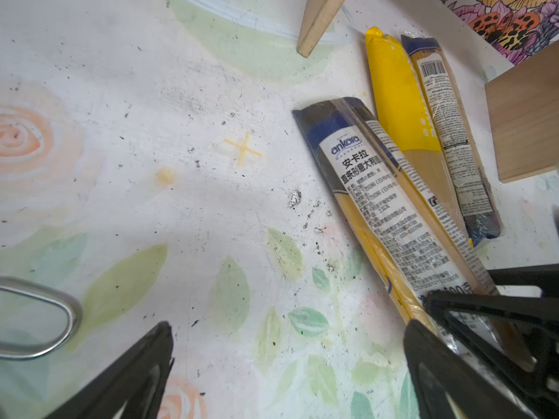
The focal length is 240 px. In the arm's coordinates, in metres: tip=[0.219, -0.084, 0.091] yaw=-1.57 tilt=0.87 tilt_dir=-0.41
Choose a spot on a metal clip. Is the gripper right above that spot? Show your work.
Metal clip: pixel (20, 288)
Going straight down, the gripper lands at: (237, 314)
Gap right in the image ≈ -0.115 m
Gap up in the image ≈ 0.017 m
Image right, in the arm's axes = (cos(yaw), sin(yaw)) = (cos(-1.57), sin(-1.57)) = (0.001, -1.000)
Image up, in the arm's axes = (-sin(yaw), cos(yaw)) = (1.000, 0.001)
Move = gap right × image right + gap up × image up = -0.115 × (0.001, -1.000) + 0.017 × (1.000, 0.001) = (0.017, 0.115) m
Goal = tip + move = (0.219, -0.084) + (0.017, 0.115) = (0.236, 0.031) m
Distance to move = √(0.017² + 0.115²) = 0.116 m
Lined up (within 0.02 m)? 0.116 ≥ 0.02, so no
